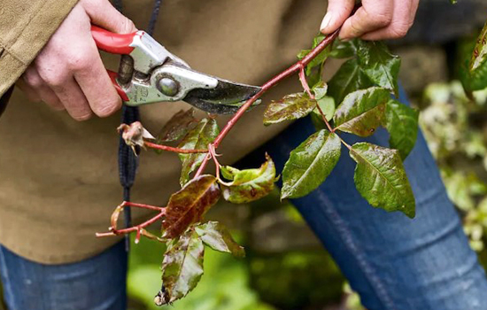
Question: How long is the thorny stem at (217, 142), as best you can tell?
Answer: about 278 mm

Question: Estimate the leaf cluster at (354, 117)'s real width, not how big it looks in the image.
Answer: about 132 mm

Question: Checking: how far is the leaf cluster at (354, 117) from the thorny stem at (217, 142)?
Answer: about 125 mm

Question: how far away is the metal blade at (222, 97) from the red stem at (266, 89)
Answer: about 53 mm

